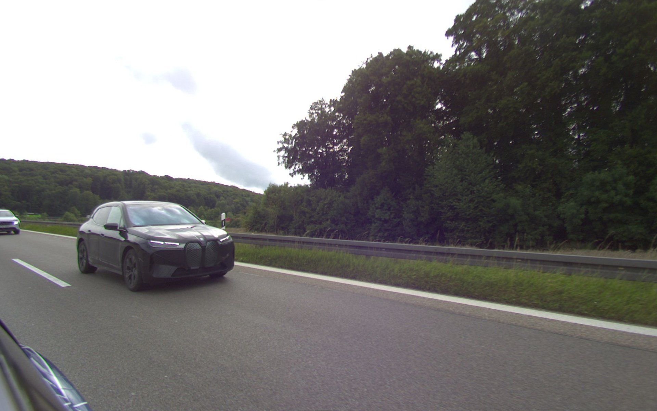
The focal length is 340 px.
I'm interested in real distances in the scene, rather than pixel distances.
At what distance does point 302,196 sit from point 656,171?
1661 inches

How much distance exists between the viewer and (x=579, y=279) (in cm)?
504

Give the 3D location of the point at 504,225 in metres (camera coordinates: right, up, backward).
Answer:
(20.43, -2.29, -38.50)

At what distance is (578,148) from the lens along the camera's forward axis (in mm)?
38790

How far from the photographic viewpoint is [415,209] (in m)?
43.4

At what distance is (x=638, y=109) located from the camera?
113 ft

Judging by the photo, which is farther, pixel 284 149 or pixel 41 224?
pixel 284 149

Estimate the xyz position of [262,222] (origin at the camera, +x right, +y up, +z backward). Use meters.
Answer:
(-10.79, -3.14, -60.32)

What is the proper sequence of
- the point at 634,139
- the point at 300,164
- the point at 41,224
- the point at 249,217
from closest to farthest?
the point at 41,224
the point at 634,139
the point at 249,217
the point at 300,164

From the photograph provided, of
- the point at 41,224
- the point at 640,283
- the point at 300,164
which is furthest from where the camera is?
the point at 300,164

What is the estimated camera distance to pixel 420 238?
44.3 m

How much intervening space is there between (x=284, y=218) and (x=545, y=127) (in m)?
40.5

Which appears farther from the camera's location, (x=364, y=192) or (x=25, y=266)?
(x=364, y=192)

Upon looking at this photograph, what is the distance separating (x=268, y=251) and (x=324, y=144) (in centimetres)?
5517

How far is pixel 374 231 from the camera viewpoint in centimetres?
4915

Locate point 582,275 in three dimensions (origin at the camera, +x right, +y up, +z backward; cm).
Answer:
(381, -102, -502)

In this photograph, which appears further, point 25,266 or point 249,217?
point 249,217

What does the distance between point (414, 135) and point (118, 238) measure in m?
43.4

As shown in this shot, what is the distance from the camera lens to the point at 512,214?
126 ft

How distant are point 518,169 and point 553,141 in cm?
1162

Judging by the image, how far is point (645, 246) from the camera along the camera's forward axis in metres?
32.5

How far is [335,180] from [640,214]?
4386cm

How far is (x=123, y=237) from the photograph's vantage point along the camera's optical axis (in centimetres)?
797
